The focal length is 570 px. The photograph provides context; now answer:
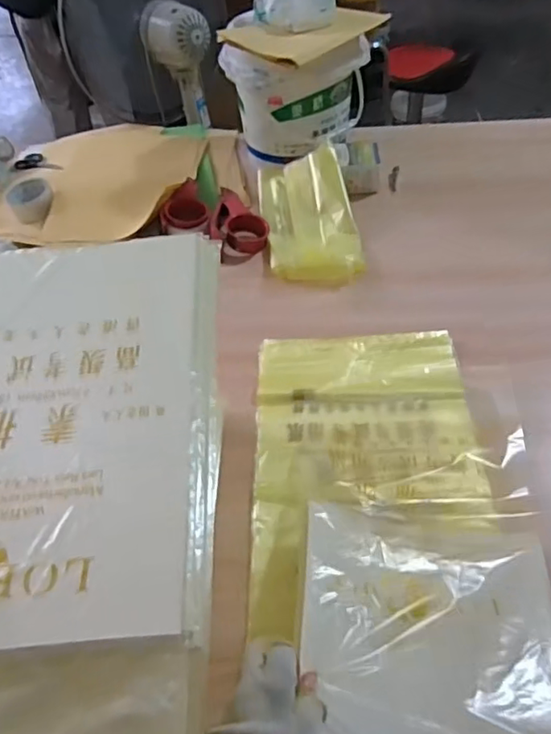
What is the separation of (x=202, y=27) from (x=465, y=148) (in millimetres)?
623

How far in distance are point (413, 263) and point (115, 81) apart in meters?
1.75

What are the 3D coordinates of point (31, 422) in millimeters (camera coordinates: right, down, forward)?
(-180, 41, 423)

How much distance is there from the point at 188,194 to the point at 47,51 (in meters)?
1.68

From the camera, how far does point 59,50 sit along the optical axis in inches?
88.00

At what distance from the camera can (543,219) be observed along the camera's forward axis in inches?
39.37

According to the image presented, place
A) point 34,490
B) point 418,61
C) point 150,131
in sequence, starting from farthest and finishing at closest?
point 418,61 > point 150,131 > point 34,490

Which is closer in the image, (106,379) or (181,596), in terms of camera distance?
(181,596)

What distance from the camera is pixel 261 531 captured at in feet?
2.17

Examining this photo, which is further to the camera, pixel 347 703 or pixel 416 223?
pixel 416 223

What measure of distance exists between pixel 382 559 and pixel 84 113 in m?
2.52

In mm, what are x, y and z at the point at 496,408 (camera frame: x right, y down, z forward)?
(290, 55, 756)

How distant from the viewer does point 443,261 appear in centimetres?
106.9

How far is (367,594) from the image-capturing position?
553 millimetres

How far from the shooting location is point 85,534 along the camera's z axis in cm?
35.8

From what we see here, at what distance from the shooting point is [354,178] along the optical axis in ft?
3.62

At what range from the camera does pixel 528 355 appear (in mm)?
996

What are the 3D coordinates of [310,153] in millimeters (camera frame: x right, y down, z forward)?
(66, -411, 1103)

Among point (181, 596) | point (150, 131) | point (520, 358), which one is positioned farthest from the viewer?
point (150, 131)

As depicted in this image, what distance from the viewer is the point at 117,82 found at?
2270mm

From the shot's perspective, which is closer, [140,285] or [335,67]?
[140,285]

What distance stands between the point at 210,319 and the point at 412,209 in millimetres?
721

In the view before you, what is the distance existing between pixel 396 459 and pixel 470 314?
463 mm
